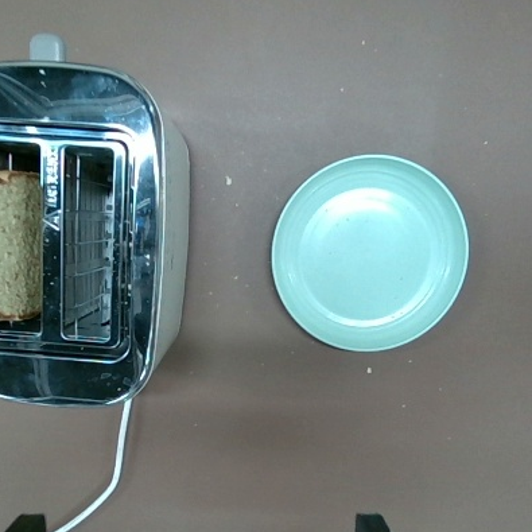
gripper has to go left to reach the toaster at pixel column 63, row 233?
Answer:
yes
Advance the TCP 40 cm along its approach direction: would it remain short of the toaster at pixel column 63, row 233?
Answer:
no
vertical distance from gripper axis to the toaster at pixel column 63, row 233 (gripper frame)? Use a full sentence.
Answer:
In the gripper frame, the toaster at pixel column 63, row 233's up/down displacement from the approach line is 11.1 cm up.
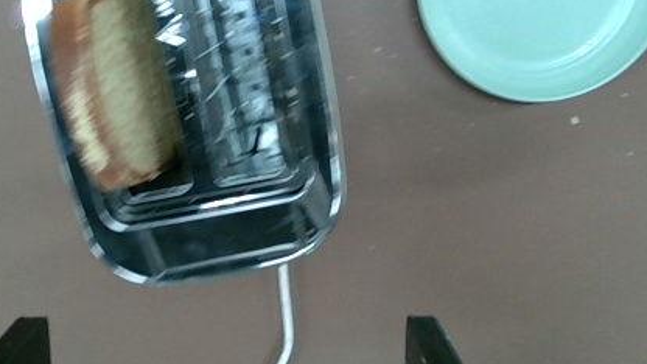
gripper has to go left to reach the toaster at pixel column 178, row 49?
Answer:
yes
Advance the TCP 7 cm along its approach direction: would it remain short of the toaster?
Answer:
yes
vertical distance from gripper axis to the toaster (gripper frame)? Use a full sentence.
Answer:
In the gripper frame, the toaster's up/down displacement from the approach line is 7.6 cm up.
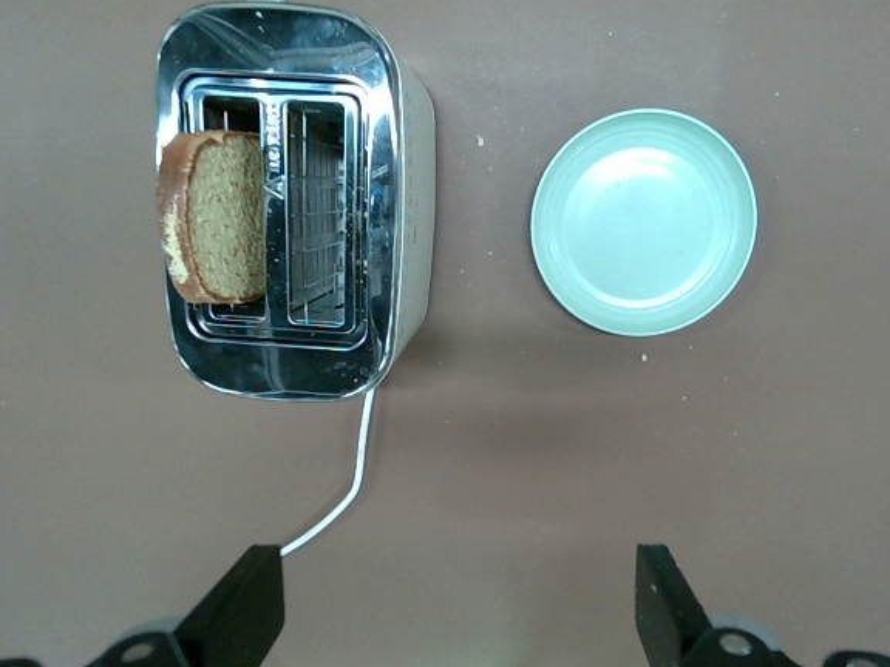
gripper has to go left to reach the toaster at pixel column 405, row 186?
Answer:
yes
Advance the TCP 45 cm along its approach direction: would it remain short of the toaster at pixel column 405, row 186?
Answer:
no
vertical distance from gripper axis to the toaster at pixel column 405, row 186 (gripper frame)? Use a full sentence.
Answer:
In the gripper frame, the toaster at pixel column 405, row 186's up/down displacement from the approach line is 13.5 cm up.
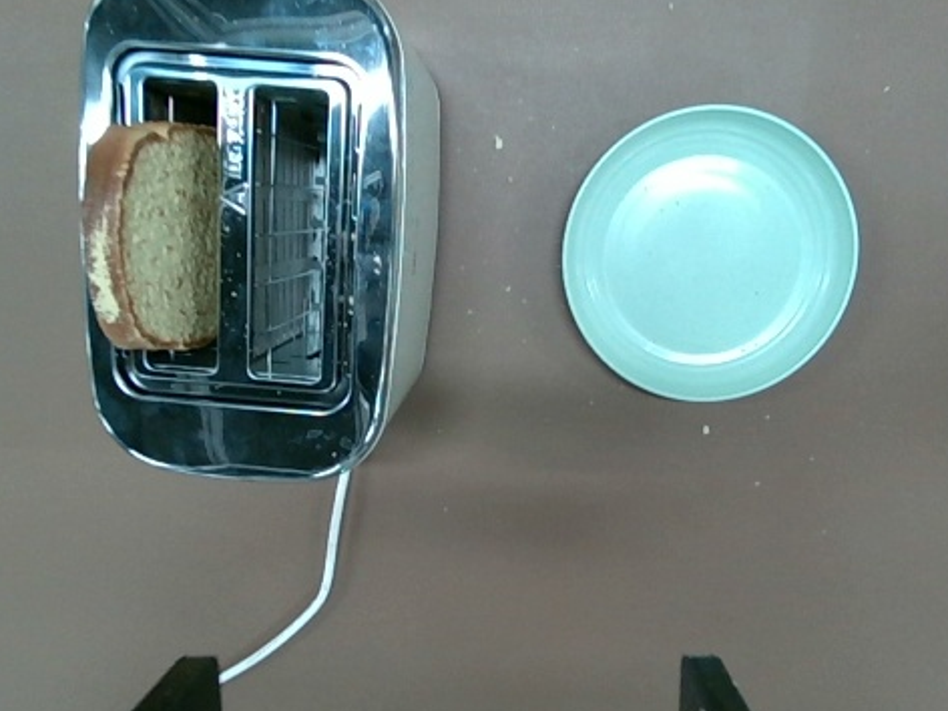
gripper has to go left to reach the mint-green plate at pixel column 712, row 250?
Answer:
no
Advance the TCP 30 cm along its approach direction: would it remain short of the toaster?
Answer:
no
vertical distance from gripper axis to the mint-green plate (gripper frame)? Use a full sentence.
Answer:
In the gripper frame, the mint-green plate's up/down displacement from the approach line is 11.8 cm up.
